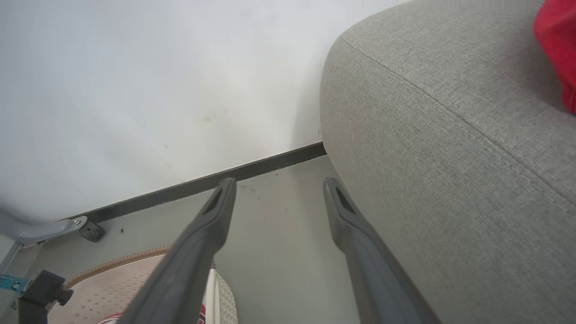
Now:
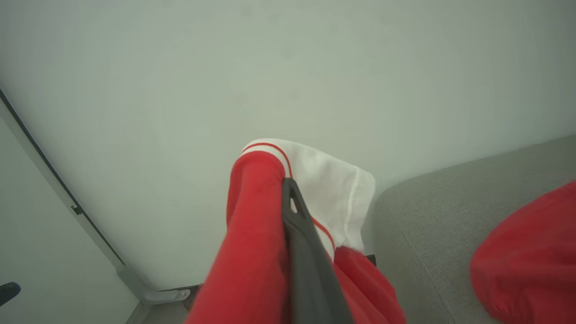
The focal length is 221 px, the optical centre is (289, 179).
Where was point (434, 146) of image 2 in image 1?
out of view
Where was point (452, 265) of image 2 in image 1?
[473, 69]
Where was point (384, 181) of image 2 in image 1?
[339, 25]
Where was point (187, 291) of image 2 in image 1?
[82, 218]
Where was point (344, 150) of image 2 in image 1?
out of view
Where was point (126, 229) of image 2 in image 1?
out of view
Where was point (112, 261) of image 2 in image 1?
out of view
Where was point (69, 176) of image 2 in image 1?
out of view
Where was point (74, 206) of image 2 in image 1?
out of view
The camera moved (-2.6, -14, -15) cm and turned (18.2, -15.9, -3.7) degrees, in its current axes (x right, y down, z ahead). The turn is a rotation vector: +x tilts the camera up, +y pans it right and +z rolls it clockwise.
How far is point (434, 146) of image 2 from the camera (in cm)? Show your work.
In image 1: out of view, so can't triangulate
Depth by eye ≈ 50.2 cm
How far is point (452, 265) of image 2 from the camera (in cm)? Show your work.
In image 1: (473, 69)
Lens distortion: too large to triangulate
Depth by eye ≈ 28.6 cm
